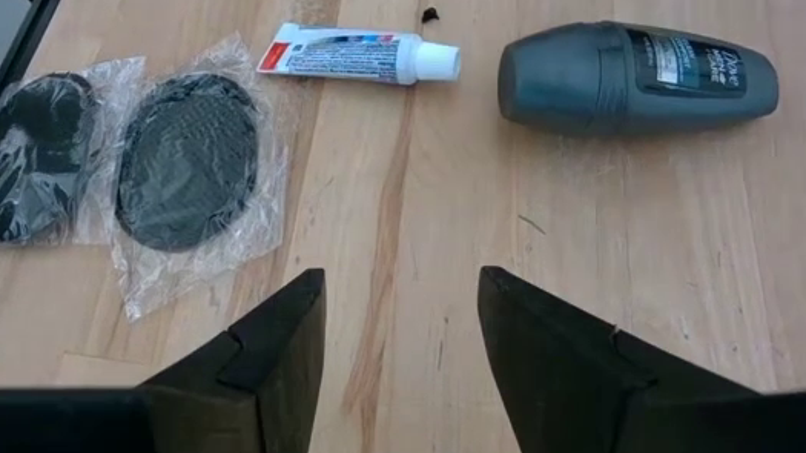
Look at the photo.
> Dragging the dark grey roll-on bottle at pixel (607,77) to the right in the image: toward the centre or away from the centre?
away from the centre
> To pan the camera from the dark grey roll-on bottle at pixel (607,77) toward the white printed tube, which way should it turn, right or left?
left
